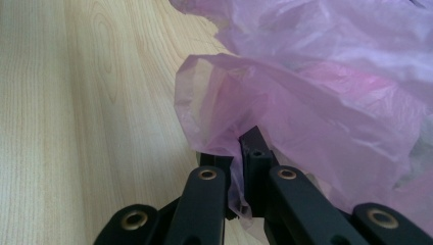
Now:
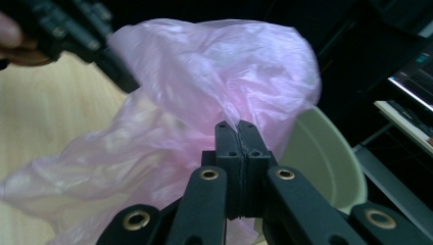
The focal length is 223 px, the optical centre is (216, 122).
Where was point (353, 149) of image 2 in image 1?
hidden
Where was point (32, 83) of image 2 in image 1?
[91, 13]
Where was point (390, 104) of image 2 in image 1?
out of view
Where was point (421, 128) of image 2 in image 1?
out of view
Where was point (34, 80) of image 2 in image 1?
[93, 11]
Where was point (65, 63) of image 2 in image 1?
[122, 1]
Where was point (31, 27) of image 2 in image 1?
out of view
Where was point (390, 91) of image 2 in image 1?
out of view
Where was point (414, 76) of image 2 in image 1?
out of view
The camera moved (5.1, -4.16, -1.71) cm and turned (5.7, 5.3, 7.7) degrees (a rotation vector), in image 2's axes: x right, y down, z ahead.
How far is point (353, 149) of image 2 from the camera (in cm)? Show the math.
Match in image 1: hidden, so can't triangulate
Estimated depth ≈ 170.3 cm
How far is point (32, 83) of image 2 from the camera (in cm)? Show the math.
Match in image 1: (91, 13)
Lens distortion: small
With the camera's turn undone = (91, 13) rotated by (-5.7, -5.3, -7.7) degrees = (56, 53)
Parallax in y = 53 - 83 = -30 px
Pixels from centre = 53 - 122 = -69 px
Depth = (focal length · move down - pixels from centre · move ahead) / parallax = (223 · (-4.16) - (-69) · (-1.71)) / (-30) = (-927.68 - 117.99) / (-30) = -1045.67 / (-30) = 34.9 cm
